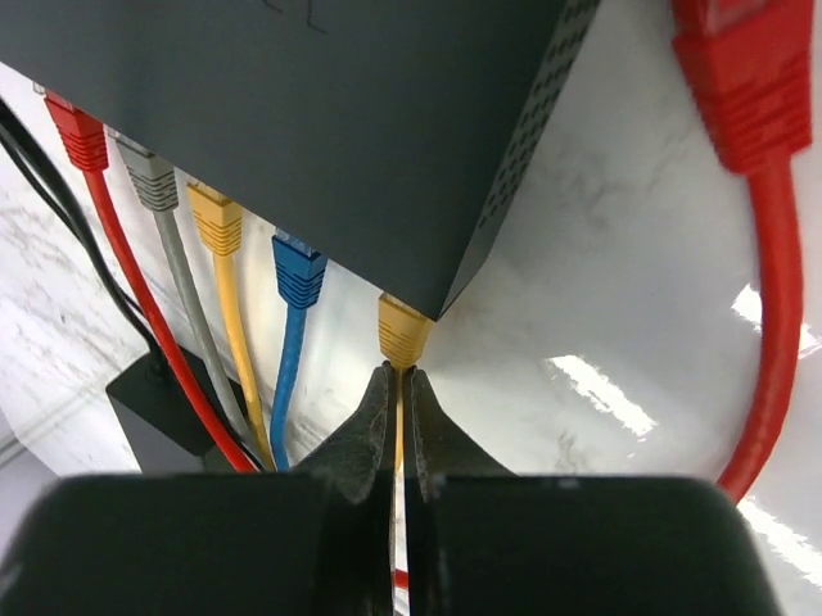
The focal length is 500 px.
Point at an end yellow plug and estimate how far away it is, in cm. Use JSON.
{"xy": [403, 327], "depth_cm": 12.3}
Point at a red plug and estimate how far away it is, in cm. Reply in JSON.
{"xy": [743, 50], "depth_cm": 7.0}
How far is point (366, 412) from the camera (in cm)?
10.6
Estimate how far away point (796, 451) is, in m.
0.11
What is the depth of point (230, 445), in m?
0.22
